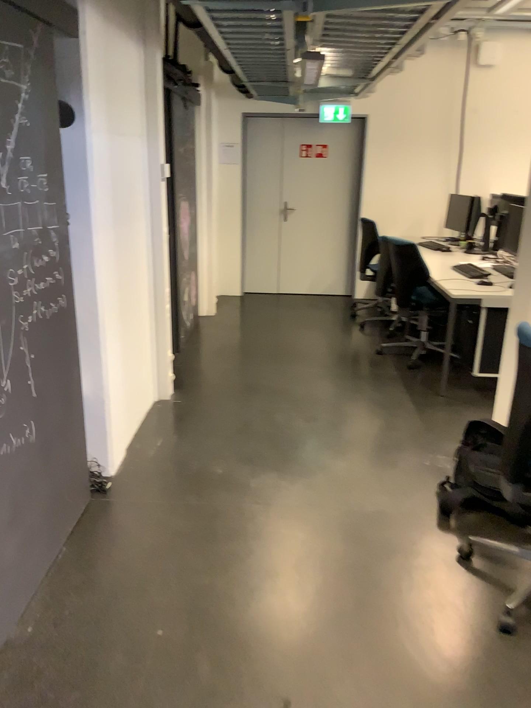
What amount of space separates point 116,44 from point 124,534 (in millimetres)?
2279

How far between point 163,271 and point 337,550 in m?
2.17

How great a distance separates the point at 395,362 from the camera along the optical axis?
4703mm

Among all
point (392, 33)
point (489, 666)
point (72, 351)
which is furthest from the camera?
point (392, 33)

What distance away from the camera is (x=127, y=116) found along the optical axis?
10.0 ft

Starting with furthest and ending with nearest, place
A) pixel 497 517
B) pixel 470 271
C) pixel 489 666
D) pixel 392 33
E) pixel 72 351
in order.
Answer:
pixel 470 271 > pixel 392 33 > pixel 497 517 > pixel 72 351 > pixel 489 666

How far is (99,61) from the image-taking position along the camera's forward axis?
2564 millimetres

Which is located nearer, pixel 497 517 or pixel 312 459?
pixel 497 517

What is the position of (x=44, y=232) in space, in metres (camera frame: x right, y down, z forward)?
(-0.79, -0.41, 2.12)

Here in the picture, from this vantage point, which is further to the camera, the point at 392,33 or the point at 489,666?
the point at 392,33

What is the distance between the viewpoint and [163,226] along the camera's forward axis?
12.4 feet

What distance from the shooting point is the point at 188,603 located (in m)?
2.16

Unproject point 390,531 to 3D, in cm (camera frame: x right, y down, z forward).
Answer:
(56, 82, 261)

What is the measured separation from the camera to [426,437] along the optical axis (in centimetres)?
350

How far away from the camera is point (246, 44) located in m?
3.20

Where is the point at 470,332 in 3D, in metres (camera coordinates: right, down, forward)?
(1.51, -0.11, 4.34)

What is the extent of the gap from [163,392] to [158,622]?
2005mm

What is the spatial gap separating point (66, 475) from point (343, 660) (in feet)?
4.24

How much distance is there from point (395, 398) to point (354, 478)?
3.72ft

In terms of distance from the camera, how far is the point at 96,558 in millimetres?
2389

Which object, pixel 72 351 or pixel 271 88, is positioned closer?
pixel 72 351

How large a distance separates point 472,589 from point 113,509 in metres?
1.58

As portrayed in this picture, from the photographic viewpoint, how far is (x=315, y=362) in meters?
4.68
